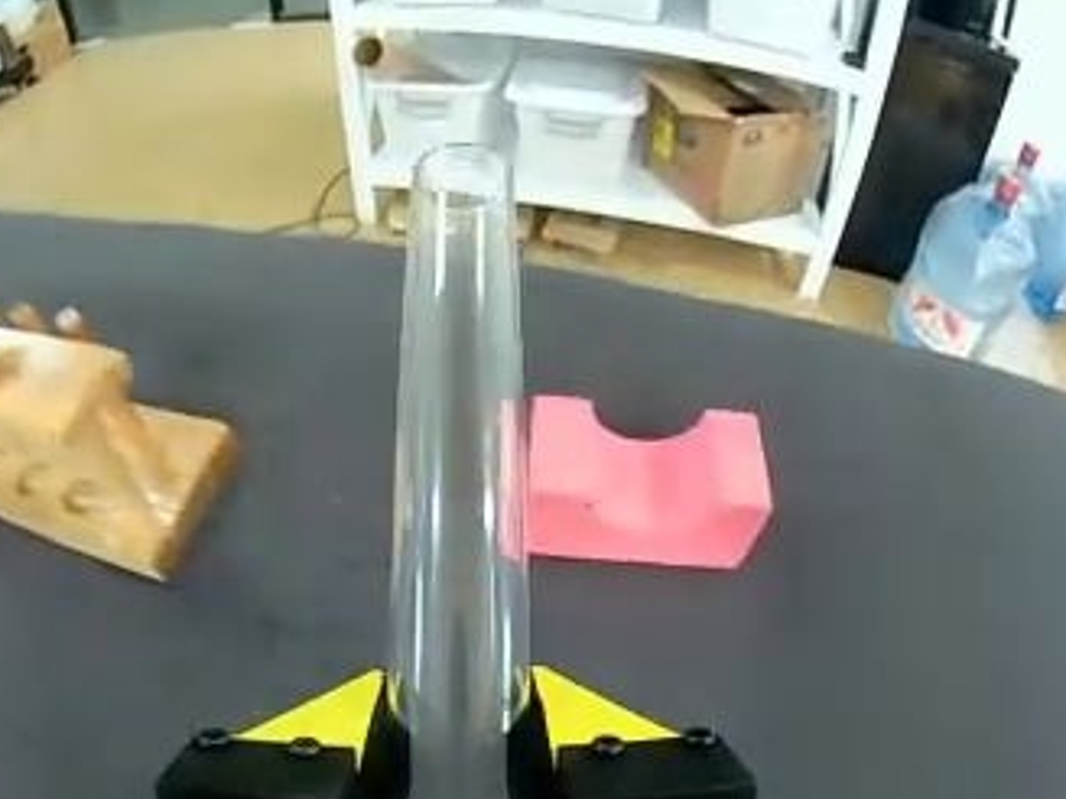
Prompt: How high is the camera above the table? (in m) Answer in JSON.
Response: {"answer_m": 0.217}

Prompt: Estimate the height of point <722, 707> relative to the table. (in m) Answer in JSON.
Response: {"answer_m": 0.000}

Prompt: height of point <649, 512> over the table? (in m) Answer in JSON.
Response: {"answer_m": 0.024}

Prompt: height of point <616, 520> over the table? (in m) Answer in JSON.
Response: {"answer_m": 0.026}

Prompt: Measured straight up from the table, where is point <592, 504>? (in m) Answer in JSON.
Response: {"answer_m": 0.035}

